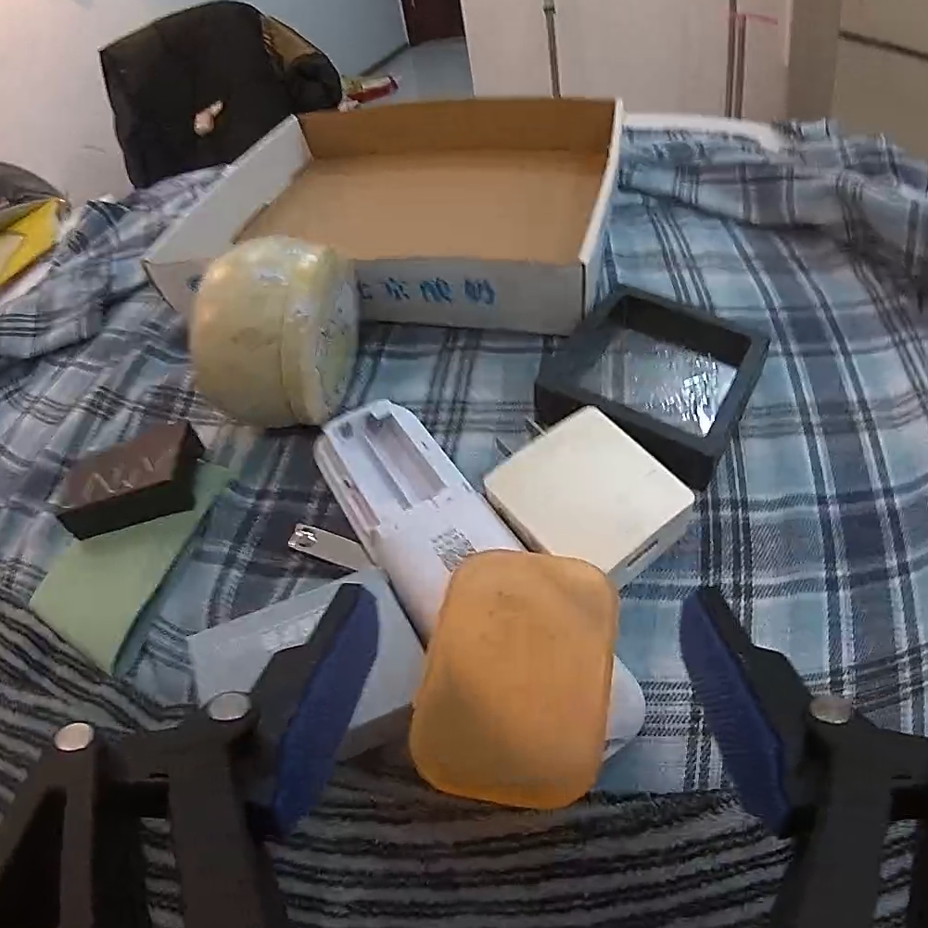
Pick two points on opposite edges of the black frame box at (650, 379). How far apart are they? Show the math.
Physical size ≈ 7.0 cm
Endpoints: (562, 343), (741, 416)
Size in the image = √((741 - 562)² + (416 - 343)²) = 193 px
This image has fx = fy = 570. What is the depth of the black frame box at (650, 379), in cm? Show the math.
Depth = focal length · physical size / size in the image = 570 · 7.0 / 193 = 20.7 cm
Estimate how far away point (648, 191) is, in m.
0.31
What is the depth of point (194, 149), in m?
1.19
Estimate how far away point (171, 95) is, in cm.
106.2
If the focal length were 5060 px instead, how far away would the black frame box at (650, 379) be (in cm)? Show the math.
Depth = focal length · physical size / size in the image = 5060 · 7.0 / 193 = 183.5 cm
